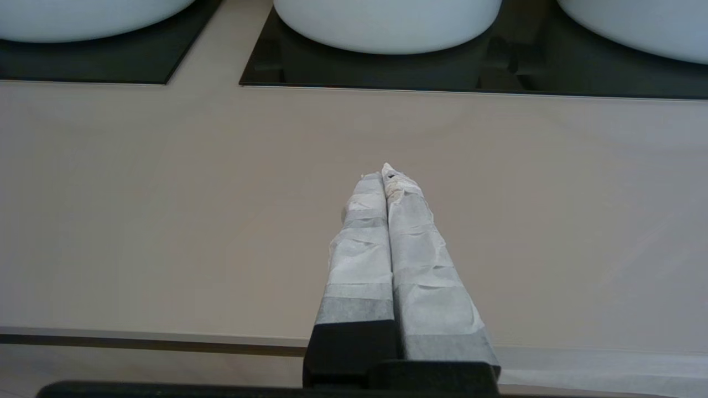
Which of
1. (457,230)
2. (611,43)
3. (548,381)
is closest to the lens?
(548,381)

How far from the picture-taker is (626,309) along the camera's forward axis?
22.7cm

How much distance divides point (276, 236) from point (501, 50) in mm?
343

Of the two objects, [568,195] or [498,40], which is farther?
[498,40]

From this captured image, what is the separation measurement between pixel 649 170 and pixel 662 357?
0.541 feet

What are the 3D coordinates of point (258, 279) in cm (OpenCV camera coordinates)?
(-6.7, 5.4, 24.4)

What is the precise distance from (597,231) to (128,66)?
1.624ft

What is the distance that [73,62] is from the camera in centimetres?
41.0

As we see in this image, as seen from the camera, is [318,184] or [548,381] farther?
[318,184]

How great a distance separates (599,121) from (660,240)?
13.2cm

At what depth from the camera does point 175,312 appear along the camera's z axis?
0.230 metres

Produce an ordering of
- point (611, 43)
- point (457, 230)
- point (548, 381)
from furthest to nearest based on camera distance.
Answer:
point (611, 43) → point (457, 230) → point (548, 381)

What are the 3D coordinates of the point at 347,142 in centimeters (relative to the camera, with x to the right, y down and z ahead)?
(-0.7, -5.2, 32.5)

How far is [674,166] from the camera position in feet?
0.991

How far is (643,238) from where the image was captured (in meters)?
0.260

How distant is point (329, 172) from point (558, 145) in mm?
209

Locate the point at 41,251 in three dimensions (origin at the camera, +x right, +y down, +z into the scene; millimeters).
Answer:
(-231, 37, 259)

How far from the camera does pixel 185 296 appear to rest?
9.30 inches

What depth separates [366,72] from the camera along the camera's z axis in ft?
1.280

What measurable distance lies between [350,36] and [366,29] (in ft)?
0.066

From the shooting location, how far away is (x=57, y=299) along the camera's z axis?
0.773 feet

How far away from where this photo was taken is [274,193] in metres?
0.290

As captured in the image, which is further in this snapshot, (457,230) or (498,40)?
(498,40)
